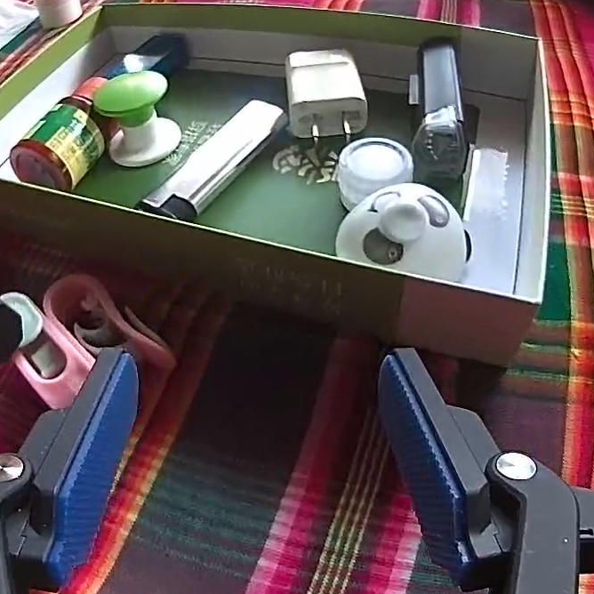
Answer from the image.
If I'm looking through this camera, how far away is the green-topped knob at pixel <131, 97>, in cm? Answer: Around 22.3 centimeters
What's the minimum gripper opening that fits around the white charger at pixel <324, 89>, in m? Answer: Around 0.032 meters
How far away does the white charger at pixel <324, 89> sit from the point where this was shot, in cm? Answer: Around 22.6 centimeters
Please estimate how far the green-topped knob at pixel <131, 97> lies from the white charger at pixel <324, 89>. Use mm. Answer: Around 82 millimeters
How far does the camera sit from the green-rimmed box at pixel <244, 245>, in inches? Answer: Around 6.2 inches
